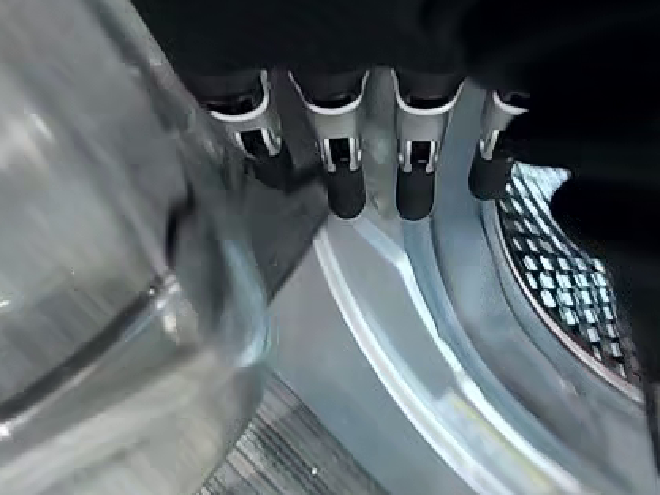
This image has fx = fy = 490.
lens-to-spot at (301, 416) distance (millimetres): 473
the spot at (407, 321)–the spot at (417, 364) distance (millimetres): 32
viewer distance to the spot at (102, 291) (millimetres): 245
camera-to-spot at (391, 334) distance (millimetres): 307
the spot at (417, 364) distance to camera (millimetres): 306
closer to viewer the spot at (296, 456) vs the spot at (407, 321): spot at (407, 321)
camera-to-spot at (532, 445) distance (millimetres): 284
